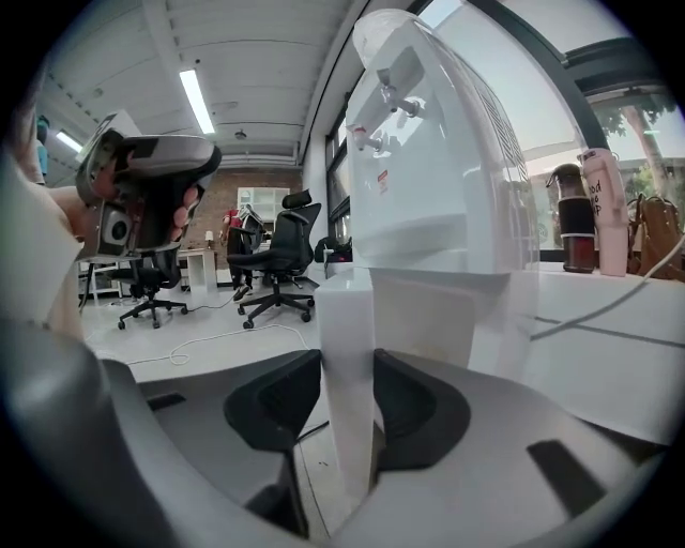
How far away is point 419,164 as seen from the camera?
0.19 meters

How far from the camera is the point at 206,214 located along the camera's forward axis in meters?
2.56

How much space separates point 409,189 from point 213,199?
3.90 m

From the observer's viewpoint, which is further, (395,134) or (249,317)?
(249,317)

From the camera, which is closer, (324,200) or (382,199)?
(382,199)

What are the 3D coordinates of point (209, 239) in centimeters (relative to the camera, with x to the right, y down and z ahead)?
(-261.7, -62.6, 253.1)

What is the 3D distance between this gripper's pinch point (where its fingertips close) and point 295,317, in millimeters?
1174

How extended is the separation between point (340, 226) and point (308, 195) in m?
0.85

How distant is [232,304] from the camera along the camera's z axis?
5.030 feet

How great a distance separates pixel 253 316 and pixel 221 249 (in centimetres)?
267.3

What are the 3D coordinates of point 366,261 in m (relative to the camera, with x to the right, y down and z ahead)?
(0.038, -0.019, 0.303)

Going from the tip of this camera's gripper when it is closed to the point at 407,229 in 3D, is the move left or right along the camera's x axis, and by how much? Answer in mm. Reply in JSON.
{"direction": "right", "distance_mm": 74}

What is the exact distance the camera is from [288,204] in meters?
1.56

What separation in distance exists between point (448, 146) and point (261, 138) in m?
3.73

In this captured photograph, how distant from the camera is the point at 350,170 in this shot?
0.35m

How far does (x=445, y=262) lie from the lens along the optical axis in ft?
0.49

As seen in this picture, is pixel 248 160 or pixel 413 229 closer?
pixel 413 229

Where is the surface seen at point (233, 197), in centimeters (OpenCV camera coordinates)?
(-227.0, -150.6, 272.8)

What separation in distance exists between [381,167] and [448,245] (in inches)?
8.98

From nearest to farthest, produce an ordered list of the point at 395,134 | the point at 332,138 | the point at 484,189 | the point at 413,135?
the point at 484,189 < the point at 413,135 < the point at 395,134 < the point at 332,138

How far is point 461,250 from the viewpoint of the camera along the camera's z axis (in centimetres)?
13.3

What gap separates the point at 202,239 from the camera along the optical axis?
8.471 feet

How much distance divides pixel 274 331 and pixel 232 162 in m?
3.48

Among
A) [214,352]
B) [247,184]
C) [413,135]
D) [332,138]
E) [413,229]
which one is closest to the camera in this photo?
[413,229]

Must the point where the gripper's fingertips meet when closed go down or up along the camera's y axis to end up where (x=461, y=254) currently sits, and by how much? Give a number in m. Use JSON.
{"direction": "up", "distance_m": 0.070}

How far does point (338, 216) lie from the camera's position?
7.170 feet

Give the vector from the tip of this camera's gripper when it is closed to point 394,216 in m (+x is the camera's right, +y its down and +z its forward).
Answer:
(0.088, -0.146, 0.152)
